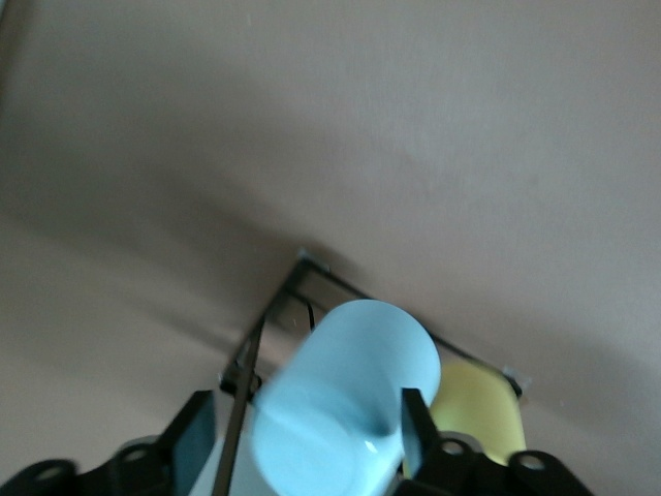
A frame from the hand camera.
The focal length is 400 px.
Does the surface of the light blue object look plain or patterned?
It looks plain, with no printed pattern.
Measure how far the yellow cup at 475,408 is from the gripper's fingertips. Reply in plain English.
The gap from the gripper tips to the yellow cup at 475,408 is around 6.6 inches.
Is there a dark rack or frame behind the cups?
Yes, a dark frame is visible behind them.
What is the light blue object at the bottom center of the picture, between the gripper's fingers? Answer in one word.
Cup
Give the two-axis move, ignoring depth, that centers the gripper on the blue cup at 347,408. Reply in plain English.
You point straight at the blue cup at 347,408 after moving 0.6 inches right and 0.0 inches down.
